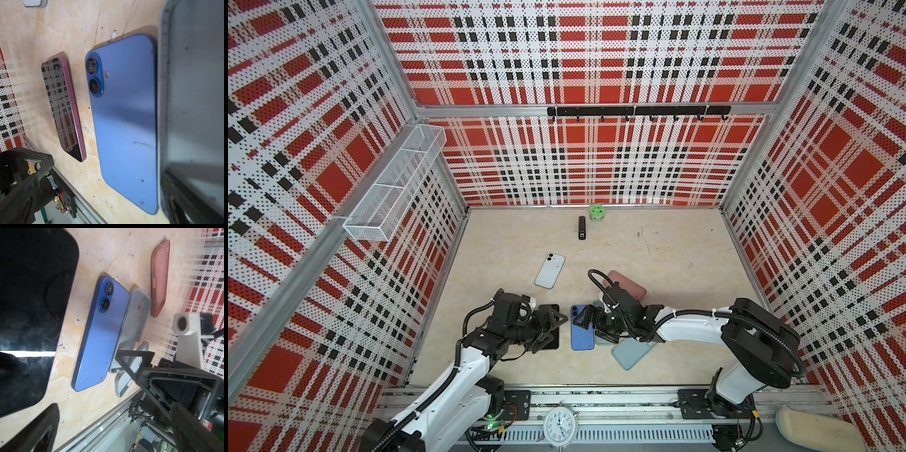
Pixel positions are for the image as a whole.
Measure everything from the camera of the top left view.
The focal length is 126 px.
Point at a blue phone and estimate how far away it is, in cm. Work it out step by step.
Position in the image: (124, 120)
Edge pixels: (121, 39), (122, 195)
Size in the image = sqrt((122 - 121)^2 + (195 - 39)^2) = 156 px
True size ≈ 14.5 cm
Distance = focal length * true size / size in the image = 126 * 14.5 / 156 = 11.7 cm
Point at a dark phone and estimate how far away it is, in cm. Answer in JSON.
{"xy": [64, 108], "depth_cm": 18.4}
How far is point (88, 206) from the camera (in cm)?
23.4
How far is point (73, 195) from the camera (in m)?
0.277
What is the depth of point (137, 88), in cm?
9.4
